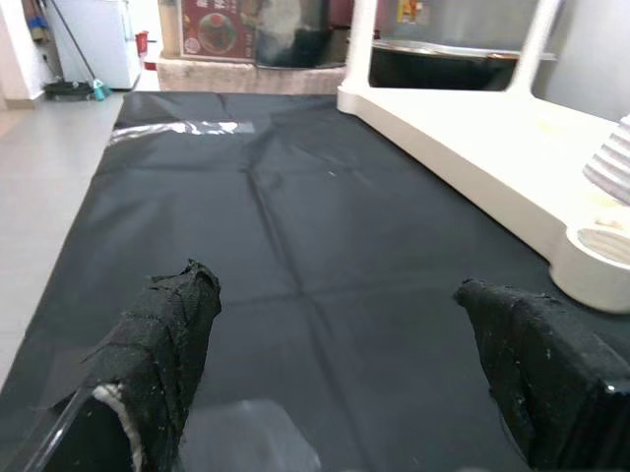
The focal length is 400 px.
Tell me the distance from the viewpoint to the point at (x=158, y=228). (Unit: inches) Roughly 12.5 inches.
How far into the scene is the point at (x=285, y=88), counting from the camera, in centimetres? Looks like 107.4 centimetres.
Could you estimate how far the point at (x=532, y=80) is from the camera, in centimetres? 71.8 centimetres.
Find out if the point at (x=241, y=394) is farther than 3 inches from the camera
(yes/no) Yes.
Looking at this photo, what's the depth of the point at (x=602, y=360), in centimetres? It's roughly 6.3 centimetres from the lens.
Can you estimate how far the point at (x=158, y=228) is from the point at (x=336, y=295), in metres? Looks like 0.154 metres.
